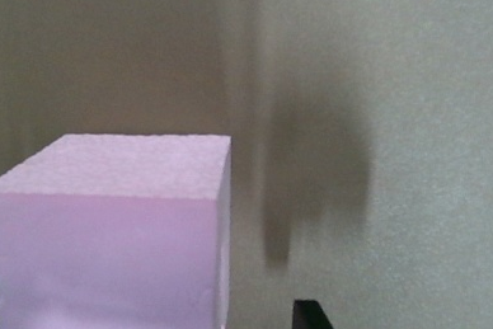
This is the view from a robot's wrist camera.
Prompt: What distance is the pink block @ (106,229) from the robot's fingertips?
Response: I estimate 6.6 cm.

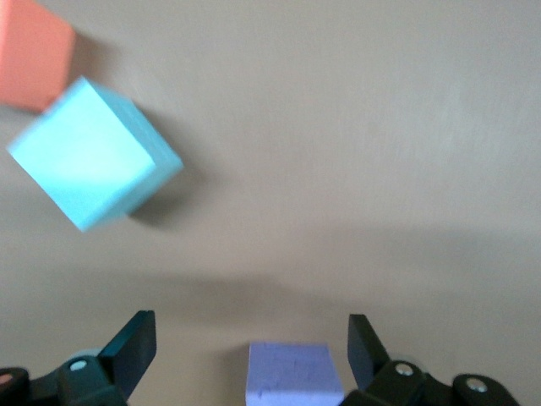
Prompt: What distance is the light blue block @ (288,374) from the robot's fingertips?
Response: I estimate 8.0 cm.

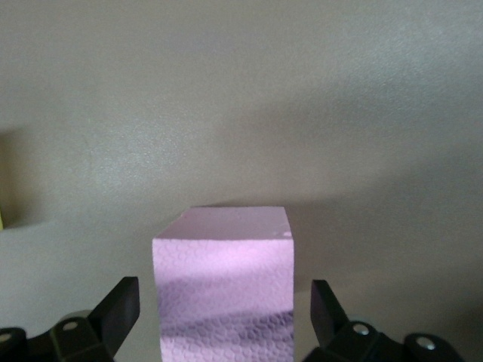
Prompt: What distance is the pale purple foam cube @ (223,259) from the robot's fingertips?
Response: I estimate 5.1 cm.

